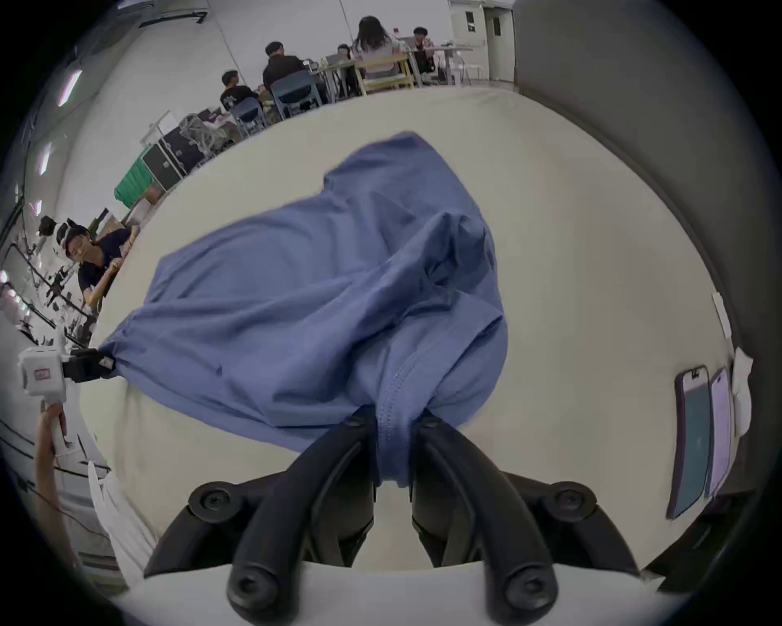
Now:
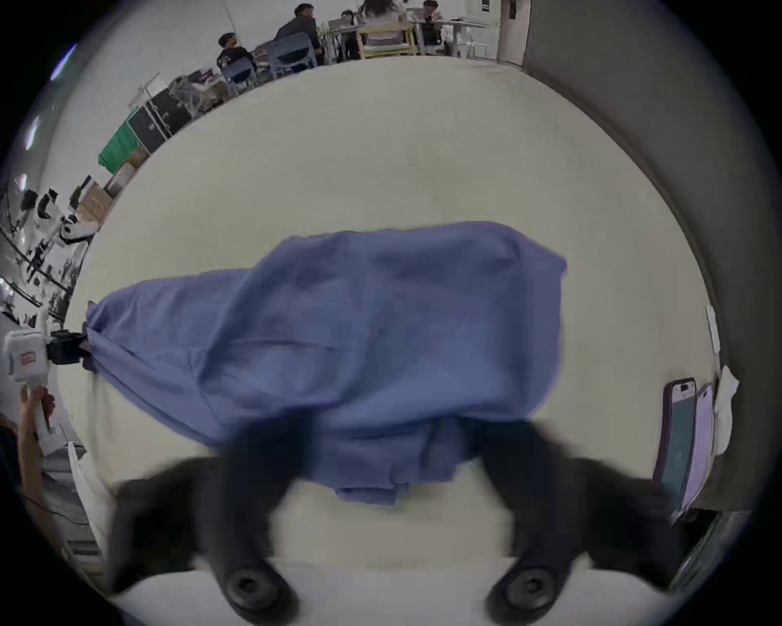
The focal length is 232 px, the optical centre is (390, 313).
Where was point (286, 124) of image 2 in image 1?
[302, 164]
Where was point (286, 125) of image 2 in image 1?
[303, 166]
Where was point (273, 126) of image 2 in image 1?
[290, 167]
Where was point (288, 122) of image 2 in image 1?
[305, 163]
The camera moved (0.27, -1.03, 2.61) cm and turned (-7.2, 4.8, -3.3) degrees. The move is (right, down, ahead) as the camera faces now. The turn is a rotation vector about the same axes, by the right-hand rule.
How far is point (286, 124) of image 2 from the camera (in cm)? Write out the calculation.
In image 1: (302, 164)
Lens distortion: too large to triangulate
Depth by eye: about 31.5 cm
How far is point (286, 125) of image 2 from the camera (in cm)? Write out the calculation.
In image 1: (303, 166)
Lens distortion: too large to triangulate
Depth by eye: about 31.1 cm
